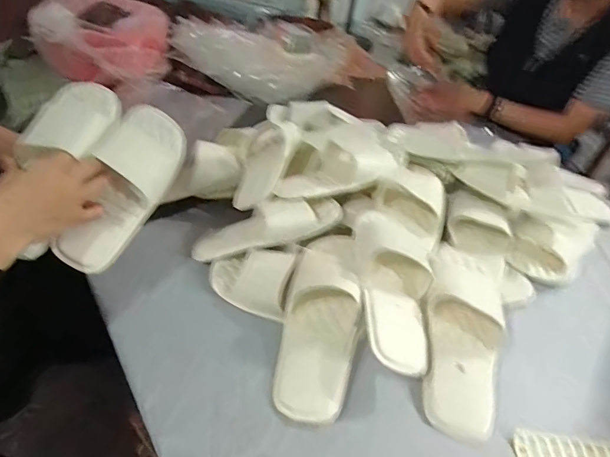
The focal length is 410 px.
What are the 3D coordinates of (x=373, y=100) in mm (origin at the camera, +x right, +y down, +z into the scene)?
(173, -330, 1087)

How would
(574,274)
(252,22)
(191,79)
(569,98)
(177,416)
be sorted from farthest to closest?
(252,22) > (569,98) > (191,79) > (574,274) > (177,416)

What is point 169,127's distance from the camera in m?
0.563

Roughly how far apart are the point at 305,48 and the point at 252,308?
931 mm

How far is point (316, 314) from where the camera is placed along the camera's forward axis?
1.802ft

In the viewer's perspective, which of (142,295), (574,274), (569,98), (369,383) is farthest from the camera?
(569,98)

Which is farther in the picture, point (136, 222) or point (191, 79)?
point (191, 79)

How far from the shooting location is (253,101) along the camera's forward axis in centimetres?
94.6

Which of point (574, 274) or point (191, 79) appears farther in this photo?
point (191, 79)

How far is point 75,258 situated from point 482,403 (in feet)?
1.758

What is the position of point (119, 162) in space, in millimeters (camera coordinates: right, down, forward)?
(-243, -86, 522)

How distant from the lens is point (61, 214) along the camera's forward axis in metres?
0.477

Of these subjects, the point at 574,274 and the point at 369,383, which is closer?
the point at 369,383

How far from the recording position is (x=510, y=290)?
66.6 cm

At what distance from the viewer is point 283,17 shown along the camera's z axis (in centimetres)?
133.9

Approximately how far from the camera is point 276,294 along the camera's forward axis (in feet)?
1.869

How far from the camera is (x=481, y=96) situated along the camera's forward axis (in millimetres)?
1116

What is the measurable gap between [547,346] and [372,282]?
268mm

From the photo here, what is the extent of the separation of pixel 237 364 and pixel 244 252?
16.9 centimetres

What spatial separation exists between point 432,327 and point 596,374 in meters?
0.242

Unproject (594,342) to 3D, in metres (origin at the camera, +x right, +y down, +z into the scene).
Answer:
(0.405, 0.161, 0.623)

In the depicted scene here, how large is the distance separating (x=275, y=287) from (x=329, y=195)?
176mm

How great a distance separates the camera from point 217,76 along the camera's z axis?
962mm
